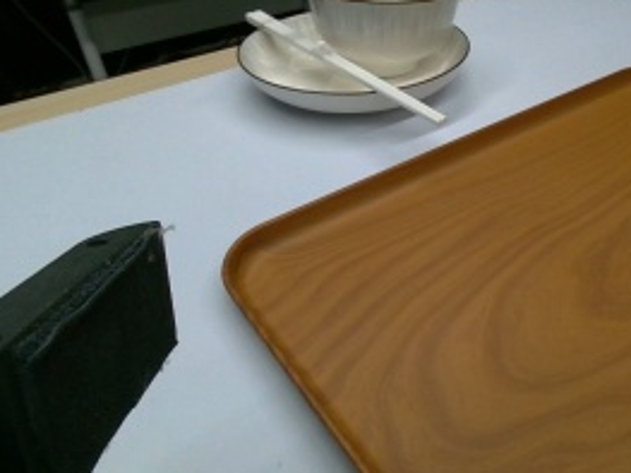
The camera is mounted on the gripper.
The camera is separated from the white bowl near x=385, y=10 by 35.2 cm.
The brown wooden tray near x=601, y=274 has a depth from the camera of 23.6 cm.
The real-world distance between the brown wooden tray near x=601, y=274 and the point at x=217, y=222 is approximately 20.2 cm.
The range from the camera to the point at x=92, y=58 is 155.5 cm.
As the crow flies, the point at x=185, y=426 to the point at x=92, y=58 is 157.3 cm.
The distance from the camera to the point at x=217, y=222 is 29.6 cm.
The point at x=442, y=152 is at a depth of 31.3 cm.
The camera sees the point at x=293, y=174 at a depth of 32.9 cm.
